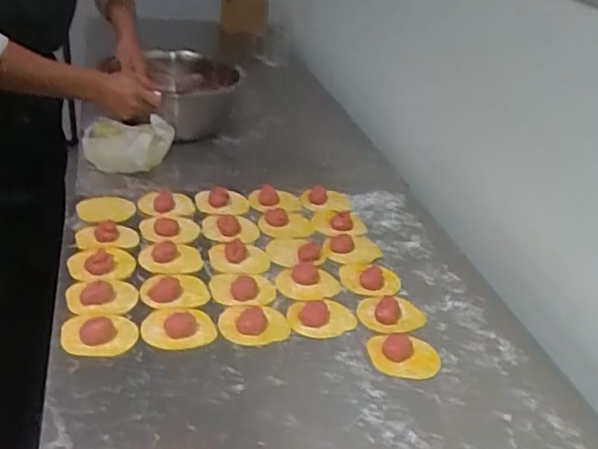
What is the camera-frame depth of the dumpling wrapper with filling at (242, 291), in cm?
85.8
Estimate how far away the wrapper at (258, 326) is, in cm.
79.6
